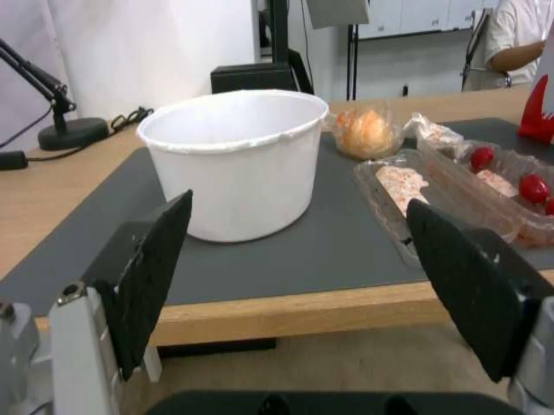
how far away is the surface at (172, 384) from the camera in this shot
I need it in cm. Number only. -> 113.0
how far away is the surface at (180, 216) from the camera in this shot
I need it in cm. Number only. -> 11.5
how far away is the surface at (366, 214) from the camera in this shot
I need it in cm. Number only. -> 34.9
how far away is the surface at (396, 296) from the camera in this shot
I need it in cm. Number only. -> 25.2
